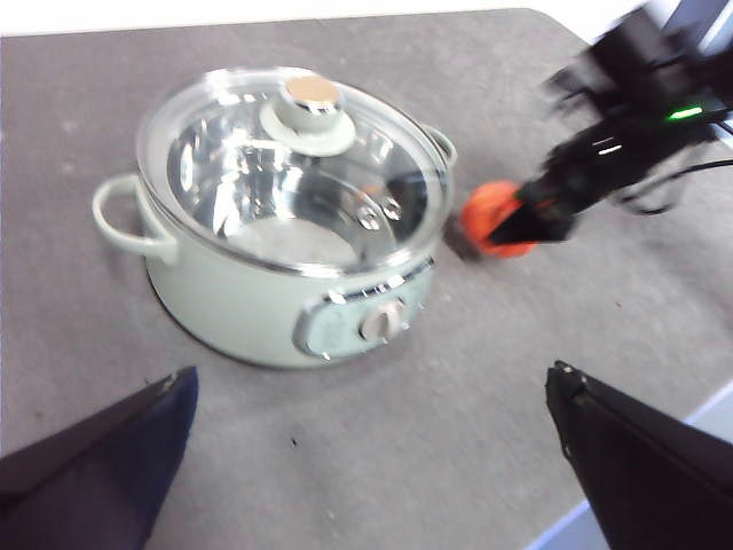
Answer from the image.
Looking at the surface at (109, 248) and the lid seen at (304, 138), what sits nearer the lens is the lid seen at (304, 138).
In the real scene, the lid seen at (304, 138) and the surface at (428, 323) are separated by 22.6 centimetres, point to point.
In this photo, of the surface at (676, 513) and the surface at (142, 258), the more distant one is the surface at (142, 258).
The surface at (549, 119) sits 82.1 centimetres from the camera.
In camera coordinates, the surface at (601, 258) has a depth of 62.9 centimetres.
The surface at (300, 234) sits 52.6 centimetres from the camera.
